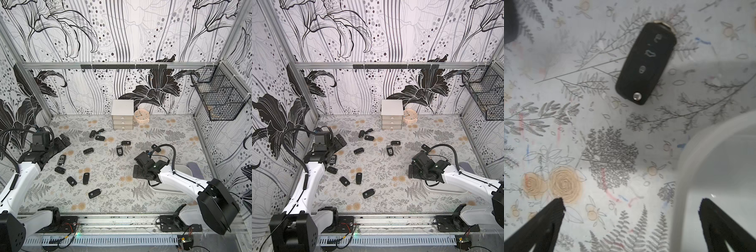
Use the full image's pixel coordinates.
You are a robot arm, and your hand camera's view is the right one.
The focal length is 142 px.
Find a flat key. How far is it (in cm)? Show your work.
Location: (646, 63)
Endpoints: (629, 52), (663, 70)
Span in the image = √((663 − 629)² + (70 − 52)²) = 38 px
Physical span ≈ 3.3 cm
Depth = focal length × physical span ÷ span in the image = 142 × 3.3 ÷ 38 = 12.3 cm
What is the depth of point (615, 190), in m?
0.146
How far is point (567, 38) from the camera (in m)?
0.146
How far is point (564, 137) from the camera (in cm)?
15.0
